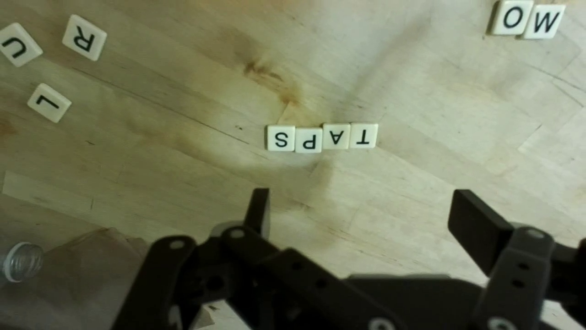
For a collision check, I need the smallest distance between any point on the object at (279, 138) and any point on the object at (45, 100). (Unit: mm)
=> 123
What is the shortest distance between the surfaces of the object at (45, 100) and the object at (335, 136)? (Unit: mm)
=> 160
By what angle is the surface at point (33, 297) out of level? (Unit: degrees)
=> 8
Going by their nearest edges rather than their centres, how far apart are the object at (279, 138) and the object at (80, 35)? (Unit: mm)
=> 106
